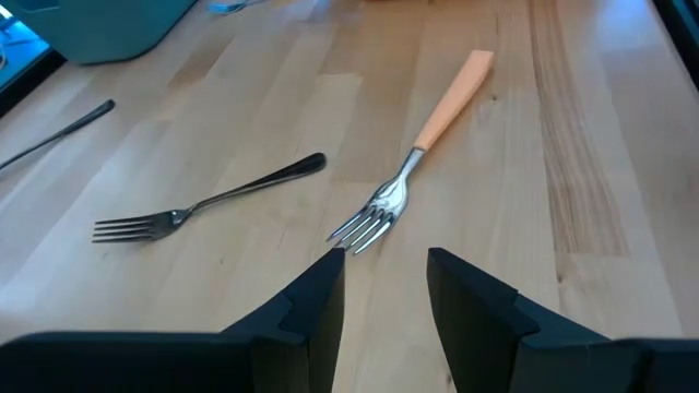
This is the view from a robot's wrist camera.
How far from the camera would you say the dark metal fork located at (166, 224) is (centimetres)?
Roughly 26.2 cm
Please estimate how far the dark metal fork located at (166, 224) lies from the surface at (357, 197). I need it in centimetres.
Roughly 14.5 cm
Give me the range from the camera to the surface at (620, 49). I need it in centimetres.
Roughly 26.8 cm
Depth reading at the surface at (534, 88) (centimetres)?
Roughly 26.3 cm
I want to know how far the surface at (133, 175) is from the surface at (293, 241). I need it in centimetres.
Roughly 18.3 cm
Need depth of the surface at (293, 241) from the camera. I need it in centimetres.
Roughly 22.9 cm
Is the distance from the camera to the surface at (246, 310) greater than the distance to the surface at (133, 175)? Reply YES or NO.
NO
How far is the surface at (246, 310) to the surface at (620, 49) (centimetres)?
Roughly 32.9 cm
